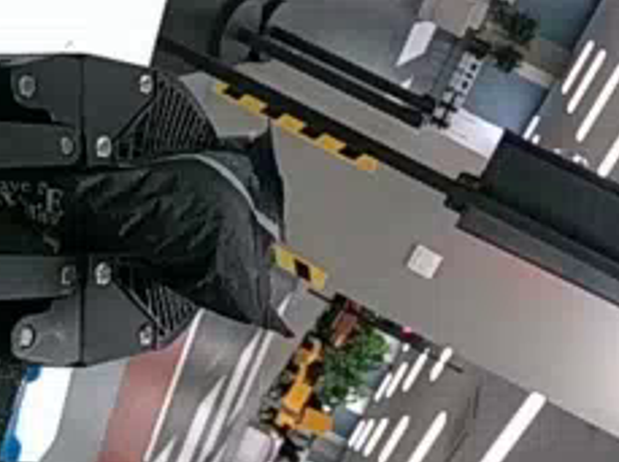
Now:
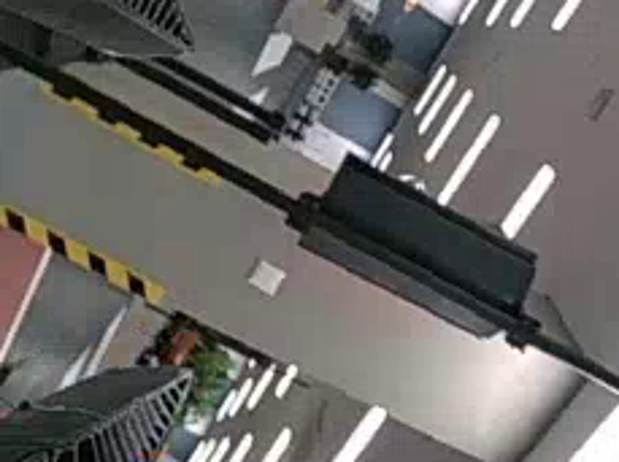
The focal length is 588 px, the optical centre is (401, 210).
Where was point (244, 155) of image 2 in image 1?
[399, 141]
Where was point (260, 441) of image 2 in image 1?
[417, 423]
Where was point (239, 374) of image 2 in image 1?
[394, 357]
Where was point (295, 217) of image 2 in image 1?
[455, 198]
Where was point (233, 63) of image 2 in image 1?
[380, 54]
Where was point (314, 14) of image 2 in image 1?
out of view
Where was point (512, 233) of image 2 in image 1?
out of view
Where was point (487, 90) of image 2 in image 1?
out of view
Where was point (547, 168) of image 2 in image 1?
out of view
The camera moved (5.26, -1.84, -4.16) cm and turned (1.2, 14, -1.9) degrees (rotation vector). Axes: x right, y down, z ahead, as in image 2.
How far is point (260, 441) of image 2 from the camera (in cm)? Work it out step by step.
Match in image 1: (417, 423)
Lens distortion: small
Without the rotation = (417, 423) rotated by (-1.2, -14, 1.9) degrees = (263, 441)
Disparity in x = 263 − 260 = 3 px, too small to triangulate
Depth by eye ≈ 638.1 cm
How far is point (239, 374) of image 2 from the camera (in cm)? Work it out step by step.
Match in image 1: (394, 357)
Lens distortion: small
Without the rotation = (394, 357) rotated by (-1.2, -14, 1.9) degrees = (241, 373)
Disparity in x = 241 − 239 = 2 px, too small to triangulate
Depth by eye ≈ 828.5 cm
